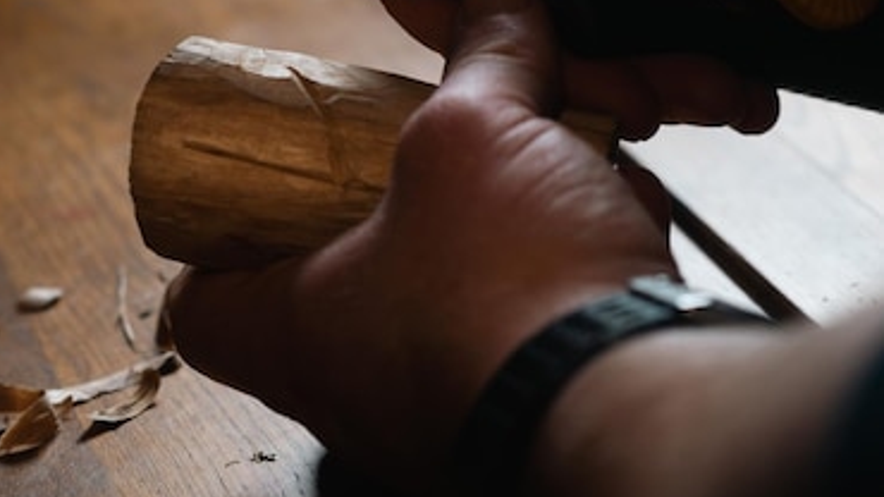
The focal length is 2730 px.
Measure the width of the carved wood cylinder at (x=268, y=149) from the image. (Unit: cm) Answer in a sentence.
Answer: The carved wood cylinder at (x=268, y=149) has a width of 4.9 centimeters.
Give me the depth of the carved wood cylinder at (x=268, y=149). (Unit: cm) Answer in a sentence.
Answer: The z-distance from the camera to the carved wood cylinder at (x=268, y=149) is 63.5 centimeters.
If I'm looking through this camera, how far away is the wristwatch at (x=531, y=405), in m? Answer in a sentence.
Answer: The range from the camera to the wristwatch at (x=531, y=405) is 0.551 meters.
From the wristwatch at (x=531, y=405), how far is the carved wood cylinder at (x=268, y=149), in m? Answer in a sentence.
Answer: The Euclidean distance from the wristwatch at (x=531, y=405) to the carved wood cylinder at (x=268, y=149) measures 0.110 meters.
